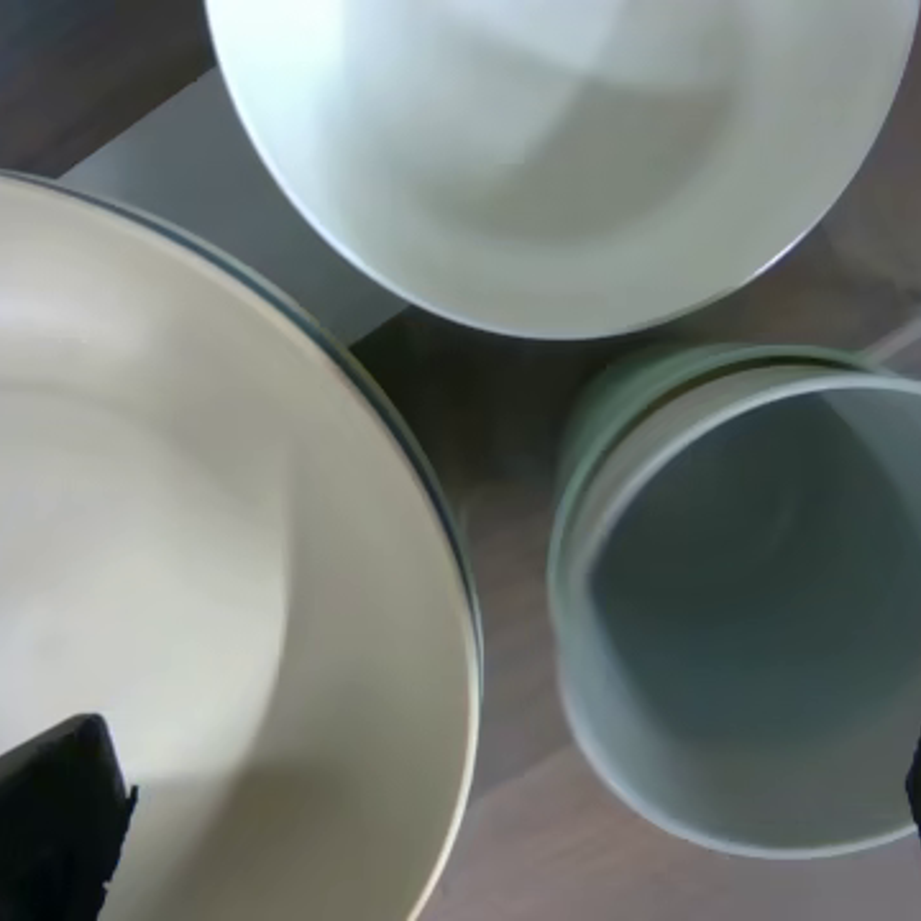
vertically in the picture, does the cup go down or up to reach the white bowl located at [561, 162]?
(A) down (B) up
Answer: B
To reach the cup, which way would the white bowl located at [561, 162] need to slide across the image, right or left?
(A) left (B) right
Answer: B
Will the fingertips stop short of the white bowl located at [561, 162] if the gripper is pushed forward 7 cm?
(A) No (B) Yes
Answer: B
